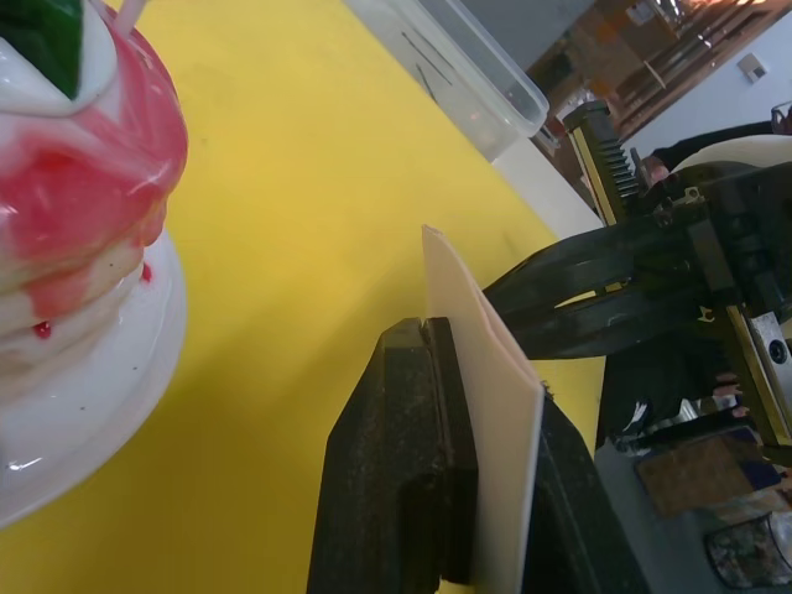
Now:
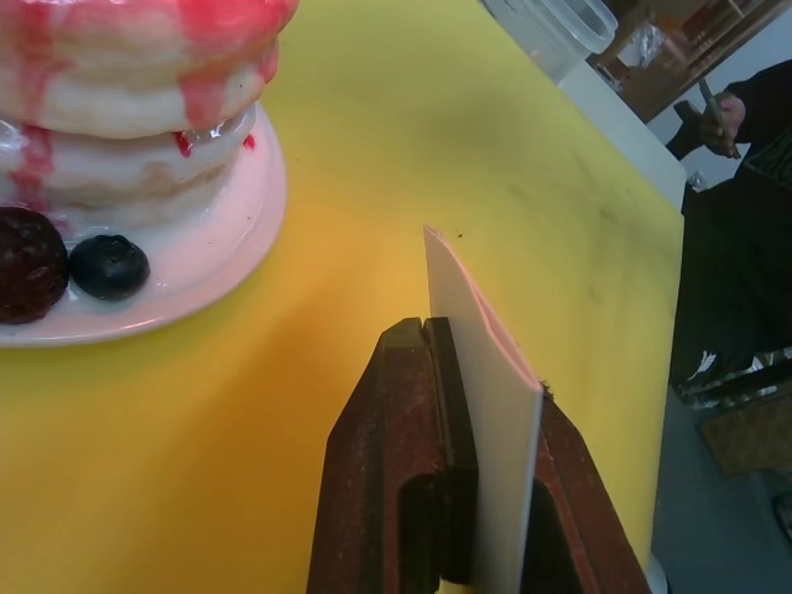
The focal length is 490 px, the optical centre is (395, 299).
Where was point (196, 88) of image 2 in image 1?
[47, 287]
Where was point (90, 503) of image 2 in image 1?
out of view
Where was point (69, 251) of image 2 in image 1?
out of view
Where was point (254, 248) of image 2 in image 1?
[132, 407]
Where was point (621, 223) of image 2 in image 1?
hidden
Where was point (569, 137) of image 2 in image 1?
[498, 219]
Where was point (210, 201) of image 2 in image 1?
[84, 360]
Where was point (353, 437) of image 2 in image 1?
on the gripper
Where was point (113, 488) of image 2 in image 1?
out of view
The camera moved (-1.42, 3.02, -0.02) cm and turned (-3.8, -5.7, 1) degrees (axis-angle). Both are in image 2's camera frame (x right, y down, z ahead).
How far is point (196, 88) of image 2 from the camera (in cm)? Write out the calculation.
Match in image 1: (47, 287)
Lens distortion: small
With the camera's turn undone = (47, 287) rotated by (3.8, 5.7, -1) degrees = (114, 261)
Disparity in y = 261 - 88 = 173 px
Pixels from centre = 261 - 299 = -38 px
Depth = (focal length · move down - pixels from centre · move ahead) / disparity = (490 · 3.02 - (-38) · (-0.02)) / 173 = (1479.8 - 0.76) / 173 = 1479.04 / 173 = 8.5 cm
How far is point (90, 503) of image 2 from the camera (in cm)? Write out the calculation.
Match in image 1: out of view, so can't triangulate
Depth ≈ 8.8 cm
